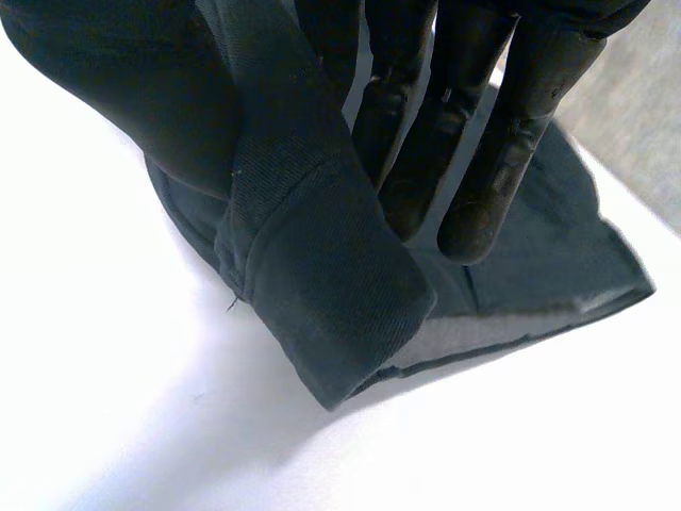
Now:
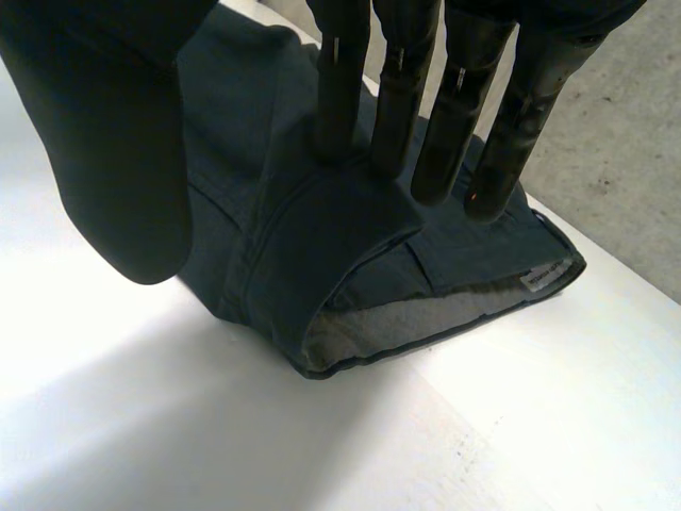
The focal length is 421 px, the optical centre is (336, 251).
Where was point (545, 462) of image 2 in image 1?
out of view
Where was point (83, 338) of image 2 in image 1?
[40, 386]
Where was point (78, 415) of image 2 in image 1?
[17, 481]
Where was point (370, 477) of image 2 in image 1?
out of view
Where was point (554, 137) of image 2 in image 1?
[657, 111]
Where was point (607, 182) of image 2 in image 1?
out of view
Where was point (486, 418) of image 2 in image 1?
[480, 494]
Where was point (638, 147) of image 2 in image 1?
out of view
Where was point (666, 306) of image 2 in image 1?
out of view
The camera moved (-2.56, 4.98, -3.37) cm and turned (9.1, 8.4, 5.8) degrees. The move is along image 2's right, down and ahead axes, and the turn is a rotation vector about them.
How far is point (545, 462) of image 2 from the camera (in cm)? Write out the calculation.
Match in image 1: out of view, so can't triangulate
Estimated depth ≈ 20.9 cm
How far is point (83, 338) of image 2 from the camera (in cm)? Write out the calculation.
Match in image 1: (40, 386)
Lens distortion: small
With the camera's turn undone = (40, 386) rotated by (-9.1, -8.4, -5.8) degrees = (-71, 529)
Parallax in y = 529 - 338 = 191 px
Pixels from centre = 529 - 251 = 278 px
Depth = (focal length · move down - pixels from centre · move ahead) / parallax = (421 · 4.98 - 278 · (-3.37)) / 191 = (2096.58 - (-936.86)) / 191 = 3033.44 / 191 = 15.9 cm
